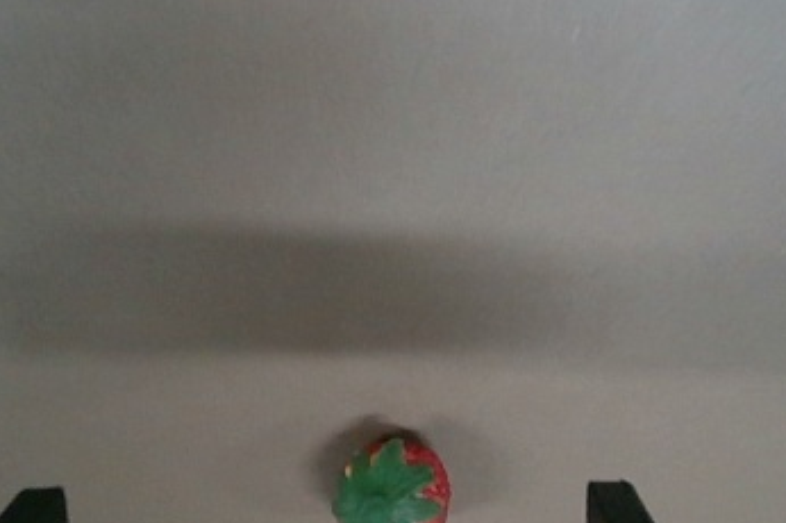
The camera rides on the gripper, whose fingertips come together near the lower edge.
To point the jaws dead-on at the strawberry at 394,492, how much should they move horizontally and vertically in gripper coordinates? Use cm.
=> Right: 1.3 cm, then down: 2.7 cm
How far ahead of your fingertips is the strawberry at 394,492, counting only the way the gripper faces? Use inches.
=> 2.2 in
